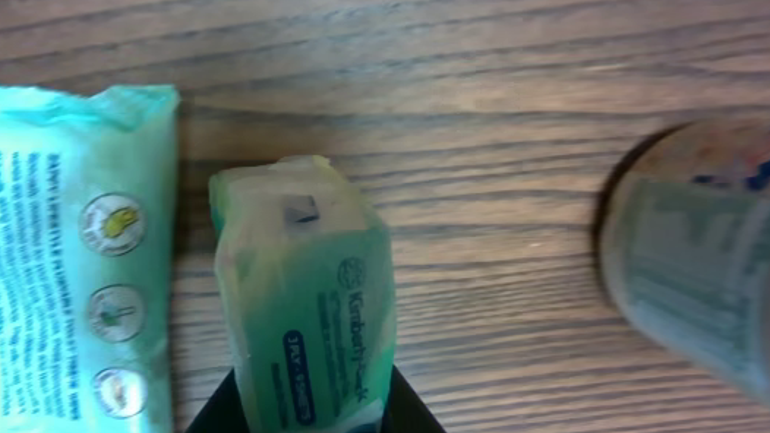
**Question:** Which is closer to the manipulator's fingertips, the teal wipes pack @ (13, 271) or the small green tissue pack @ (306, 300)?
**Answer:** the small green tissue pack

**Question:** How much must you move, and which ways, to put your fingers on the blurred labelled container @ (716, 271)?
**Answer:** 7.9 cm right / 2.0 cm up / 1.1 cm forward

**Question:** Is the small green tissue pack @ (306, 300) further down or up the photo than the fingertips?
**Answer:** up

